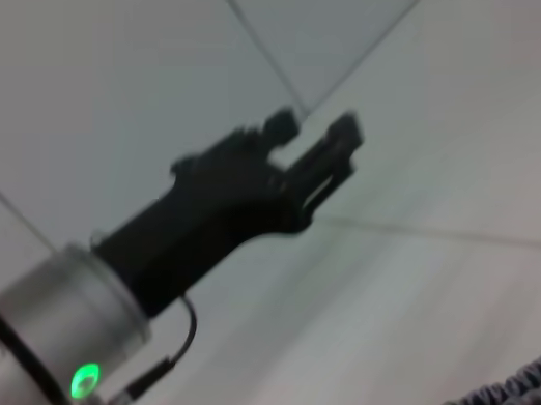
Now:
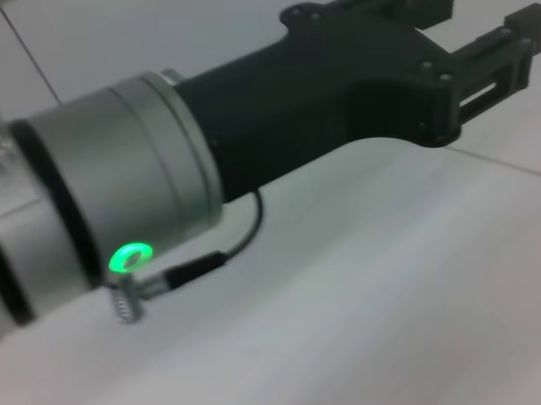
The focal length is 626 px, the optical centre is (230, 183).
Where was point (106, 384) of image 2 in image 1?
out of view
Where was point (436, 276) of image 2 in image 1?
[425, 337]
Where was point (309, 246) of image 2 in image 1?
[312, 332]
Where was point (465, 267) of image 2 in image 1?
[449, 324]
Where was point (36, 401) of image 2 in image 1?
out of view
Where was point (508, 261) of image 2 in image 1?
[484, 310]
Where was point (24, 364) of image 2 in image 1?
out of view
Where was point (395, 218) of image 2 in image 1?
[382, 290]
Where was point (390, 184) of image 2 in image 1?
[373, 259]
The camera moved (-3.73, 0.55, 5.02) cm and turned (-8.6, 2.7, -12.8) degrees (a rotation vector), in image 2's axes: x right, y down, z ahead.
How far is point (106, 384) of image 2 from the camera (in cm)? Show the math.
In image 1: out of view, so can't triangulate
Depth by eye ≈ 43.6 cm
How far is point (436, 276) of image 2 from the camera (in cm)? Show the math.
In image 1: (425, 337)
Lens distortion: small
Corrected for the turn = (425, 337) rotated by (8.6, -2.7, 12.8) degrees = (361, 274)
Shift in x = 361 - 436 = -75 px
Pixels from centre = 361 - 230 = 131 px
Depth = (focal length · move right - pixels from centre · move ahead) / shift = (626 · (-3.73) - 131 · 5.02) / (-75) = (-2334.98 - 657.62) / (-75) = -2992.6 / (-75) = 39.9 cm
